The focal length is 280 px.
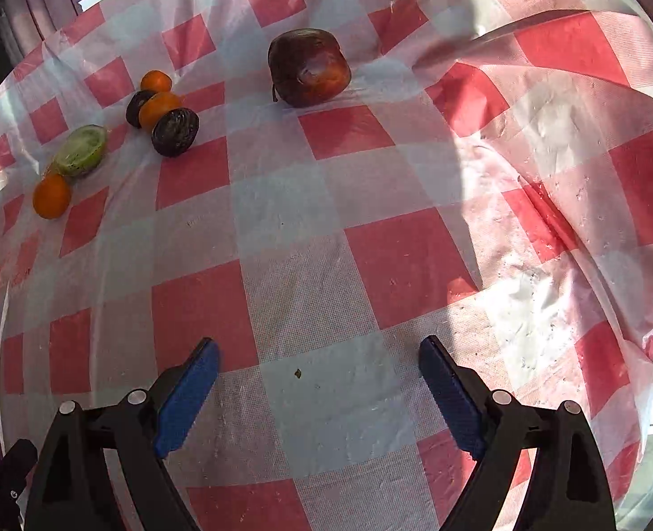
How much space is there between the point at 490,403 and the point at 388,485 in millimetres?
67

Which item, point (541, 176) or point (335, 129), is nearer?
point (541, 176)

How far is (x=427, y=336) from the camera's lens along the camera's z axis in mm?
121

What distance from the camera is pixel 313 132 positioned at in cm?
18.2

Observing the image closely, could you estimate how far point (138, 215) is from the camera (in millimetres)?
159

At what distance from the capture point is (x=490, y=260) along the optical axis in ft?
0.445

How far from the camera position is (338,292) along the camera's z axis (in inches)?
5.19

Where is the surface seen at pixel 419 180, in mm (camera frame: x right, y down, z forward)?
(58, -53, 160)

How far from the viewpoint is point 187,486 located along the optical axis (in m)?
0.091

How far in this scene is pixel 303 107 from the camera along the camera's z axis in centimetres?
19.7

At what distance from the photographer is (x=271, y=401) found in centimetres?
11.1

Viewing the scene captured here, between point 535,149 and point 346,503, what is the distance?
0.744 ft

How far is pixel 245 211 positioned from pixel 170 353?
0.090m

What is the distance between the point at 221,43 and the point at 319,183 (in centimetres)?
24.0

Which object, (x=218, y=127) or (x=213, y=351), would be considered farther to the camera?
(x=218, y=127)

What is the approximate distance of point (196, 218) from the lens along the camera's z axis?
0.155 meters

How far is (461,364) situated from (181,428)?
12.0 centimetres

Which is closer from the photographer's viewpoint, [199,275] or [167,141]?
[199,275]

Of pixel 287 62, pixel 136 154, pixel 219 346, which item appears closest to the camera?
pixel 219 346

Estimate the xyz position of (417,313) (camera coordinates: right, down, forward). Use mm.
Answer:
(43, 23, 126)

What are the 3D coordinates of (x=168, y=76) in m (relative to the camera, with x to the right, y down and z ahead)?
(-0.175, -0.213, 0.217)

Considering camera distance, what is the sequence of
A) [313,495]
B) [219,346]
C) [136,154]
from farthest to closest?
[136,154], [219,346], [313,495]

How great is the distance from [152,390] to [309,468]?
0.245 ft
